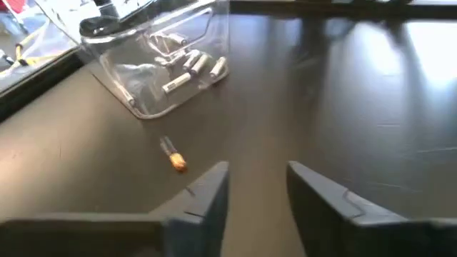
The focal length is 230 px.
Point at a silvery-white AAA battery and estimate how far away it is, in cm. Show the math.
Position in the image: (183, 78)
Opposite edges: (163, 90), (190, 74)
Size in the image = sqrt((190 - 163)**2 + (90 - 74)**2) = 31 px
Actual size ~ 4.2 cm
Distance from the camera = focal length * actual size / size in the image = 230 * 4.2 / 31 = 31.2 cm
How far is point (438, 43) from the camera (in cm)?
33.6
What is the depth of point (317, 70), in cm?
32.1
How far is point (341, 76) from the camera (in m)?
0.30
